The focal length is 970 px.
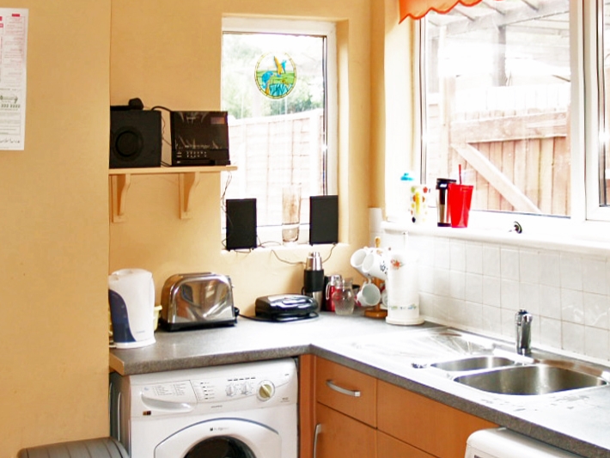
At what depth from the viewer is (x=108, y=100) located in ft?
10.3

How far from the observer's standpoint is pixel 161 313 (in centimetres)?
358

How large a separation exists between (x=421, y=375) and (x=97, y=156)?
1.25 meters

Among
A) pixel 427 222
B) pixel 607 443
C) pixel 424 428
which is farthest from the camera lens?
pixel 427 222

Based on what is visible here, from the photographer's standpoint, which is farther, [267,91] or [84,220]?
[267,91]

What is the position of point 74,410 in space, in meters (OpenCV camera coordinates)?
(-0.76, 0.60, 3.14)

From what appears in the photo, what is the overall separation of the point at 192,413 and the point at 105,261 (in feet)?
1.90

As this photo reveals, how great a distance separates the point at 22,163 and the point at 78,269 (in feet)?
1.25

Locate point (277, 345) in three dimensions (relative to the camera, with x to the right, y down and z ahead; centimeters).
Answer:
(-9, 39, 324)

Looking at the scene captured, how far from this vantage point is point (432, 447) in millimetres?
2711

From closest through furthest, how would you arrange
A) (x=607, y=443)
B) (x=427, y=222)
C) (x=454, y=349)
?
(x=607, y=443) → (x=454, y=349) → (x=427, y=222)

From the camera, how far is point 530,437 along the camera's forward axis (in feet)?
7.68

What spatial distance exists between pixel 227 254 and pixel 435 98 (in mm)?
1037

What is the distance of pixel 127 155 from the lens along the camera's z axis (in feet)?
10.9

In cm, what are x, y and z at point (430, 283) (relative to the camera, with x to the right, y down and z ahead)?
(48, 21, 375)

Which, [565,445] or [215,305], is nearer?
[565,445]

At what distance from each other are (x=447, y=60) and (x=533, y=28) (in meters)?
0.47

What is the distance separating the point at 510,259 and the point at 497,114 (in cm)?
60

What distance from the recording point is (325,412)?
328cm

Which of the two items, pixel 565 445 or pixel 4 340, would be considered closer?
pixel 565 445

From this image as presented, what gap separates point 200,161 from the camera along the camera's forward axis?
3453 millimetres

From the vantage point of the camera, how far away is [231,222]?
3.82 metres

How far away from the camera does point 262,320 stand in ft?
12.3
